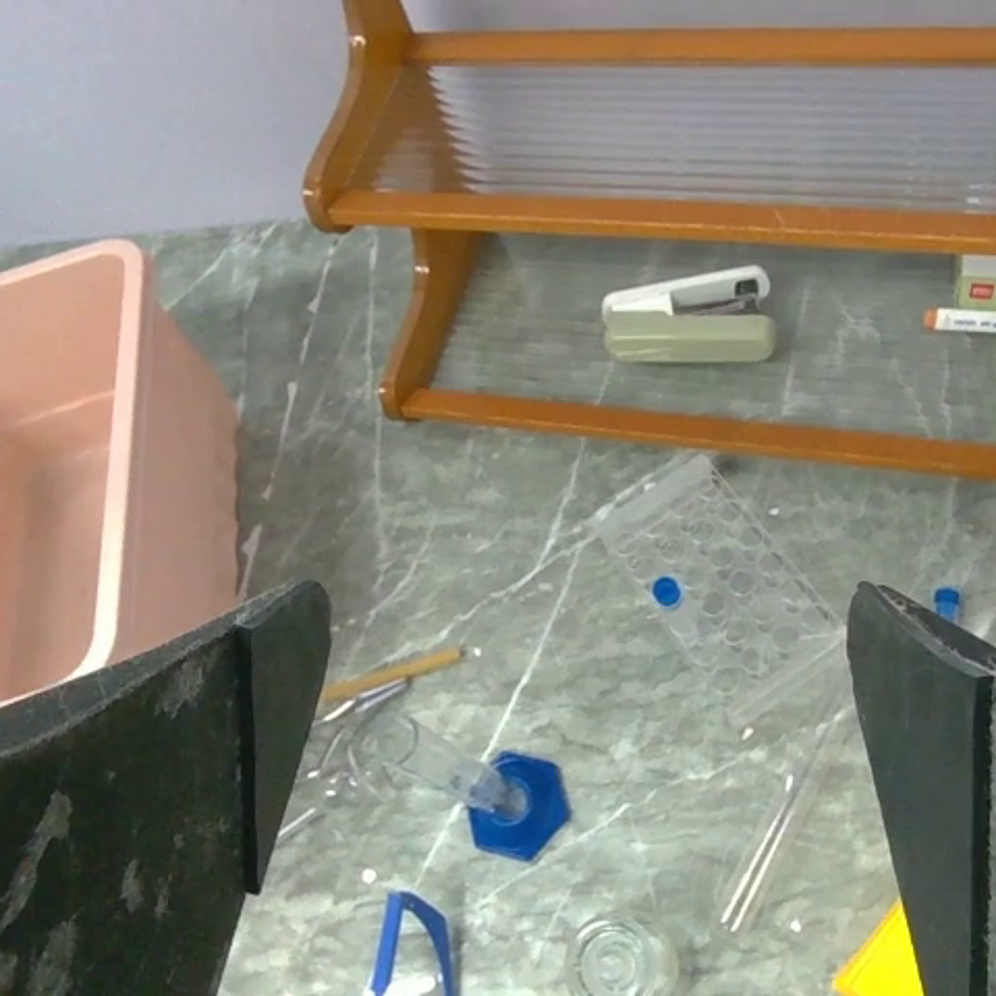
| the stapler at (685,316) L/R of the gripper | Right. |
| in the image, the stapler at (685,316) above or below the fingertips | Above. |
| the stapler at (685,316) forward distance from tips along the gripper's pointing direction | 14.1 inches. |
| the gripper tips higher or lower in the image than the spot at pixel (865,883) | Higher. |
